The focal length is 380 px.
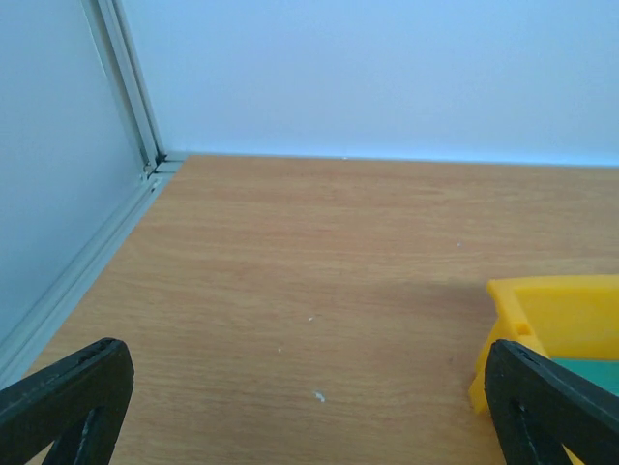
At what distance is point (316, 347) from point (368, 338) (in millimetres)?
37

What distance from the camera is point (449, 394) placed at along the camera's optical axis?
0.23 m

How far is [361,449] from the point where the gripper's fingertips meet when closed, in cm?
14.9

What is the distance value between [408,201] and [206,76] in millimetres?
288

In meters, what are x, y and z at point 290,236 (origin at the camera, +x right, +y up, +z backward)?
(-0.015, -0.007, -0.359)

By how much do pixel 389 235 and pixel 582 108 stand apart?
290 millimetres

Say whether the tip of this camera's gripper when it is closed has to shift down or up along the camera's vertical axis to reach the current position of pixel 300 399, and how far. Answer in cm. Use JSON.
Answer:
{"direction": "down", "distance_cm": 7.2}

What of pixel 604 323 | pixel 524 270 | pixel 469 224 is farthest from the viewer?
pixel 469 224

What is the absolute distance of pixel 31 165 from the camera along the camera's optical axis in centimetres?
34.3

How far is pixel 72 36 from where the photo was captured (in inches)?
14.98

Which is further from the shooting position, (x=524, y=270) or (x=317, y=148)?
(x=317, y=148)

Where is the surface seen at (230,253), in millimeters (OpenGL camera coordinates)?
(-69, -21, -344)

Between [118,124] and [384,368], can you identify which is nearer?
[384,368]

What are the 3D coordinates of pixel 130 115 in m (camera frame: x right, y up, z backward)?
(-0.226, 0.146, -0.482)

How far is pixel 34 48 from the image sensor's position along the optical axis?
13.28 inches

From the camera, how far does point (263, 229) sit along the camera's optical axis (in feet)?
1.21

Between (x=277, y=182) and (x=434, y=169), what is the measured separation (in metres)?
0.19

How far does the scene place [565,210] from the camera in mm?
379

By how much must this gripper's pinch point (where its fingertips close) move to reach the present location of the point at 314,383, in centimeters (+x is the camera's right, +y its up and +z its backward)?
(0.5, -6.5, -14.8)

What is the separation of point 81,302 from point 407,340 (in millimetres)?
255

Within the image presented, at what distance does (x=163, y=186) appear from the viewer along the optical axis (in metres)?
0.46

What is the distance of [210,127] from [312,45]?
17.5cm

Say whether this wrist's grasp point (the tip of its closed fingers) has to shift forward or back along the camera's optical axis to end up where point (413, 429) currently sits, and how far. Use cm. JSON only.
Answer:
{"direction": "forward", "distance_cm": 12.3}

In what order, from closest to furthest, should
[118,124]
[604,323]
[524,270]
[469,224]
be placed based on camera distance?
[604,323], [524,270], [469,224], [118,124]

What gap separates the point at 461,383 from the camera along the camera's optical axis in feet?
0.79

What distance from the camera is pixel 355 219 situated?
0.38 meters
